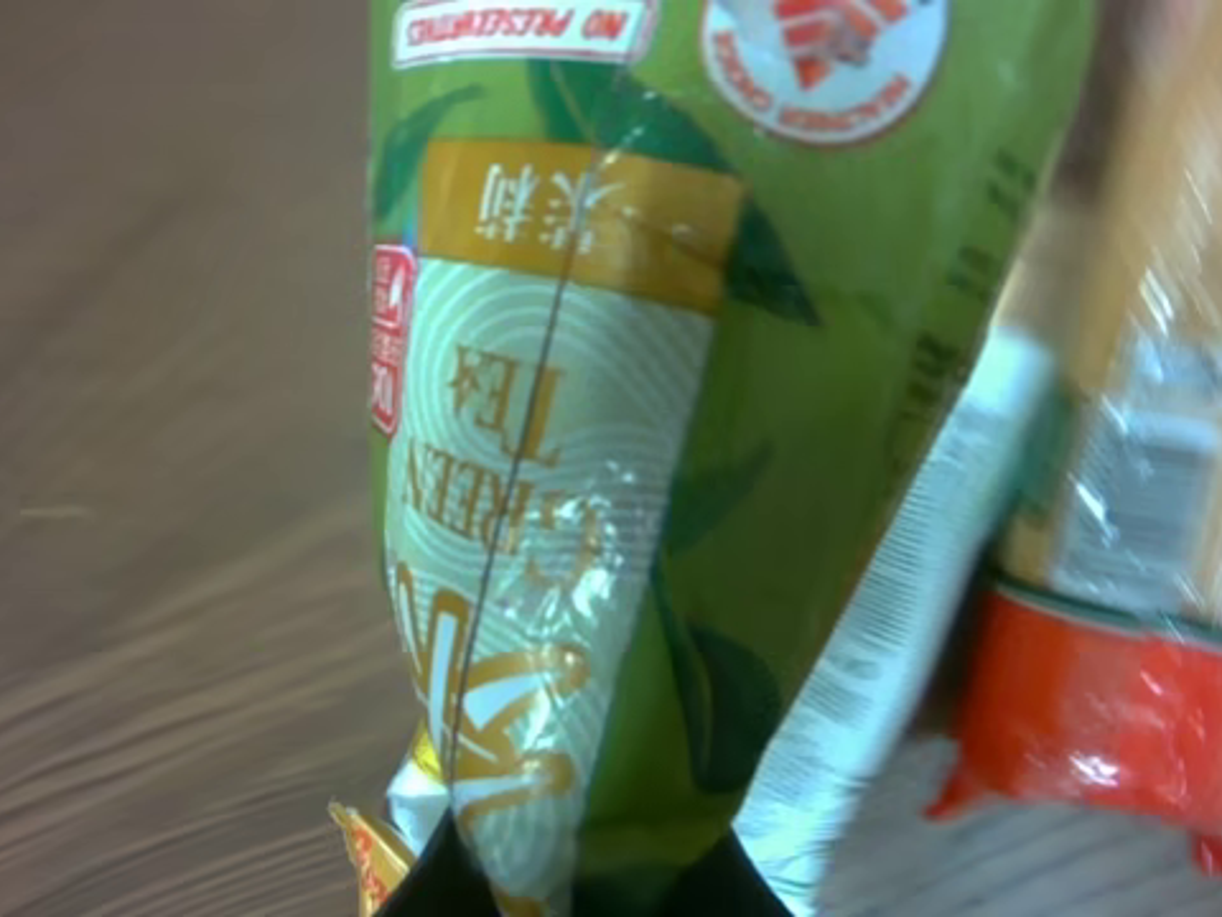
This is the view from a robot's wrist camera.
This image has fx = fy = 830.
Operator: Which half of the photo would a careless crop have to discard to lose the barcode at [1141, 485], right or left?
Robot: Right
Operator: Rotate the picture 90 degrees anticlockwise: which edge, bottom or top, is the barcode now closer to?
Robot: Top
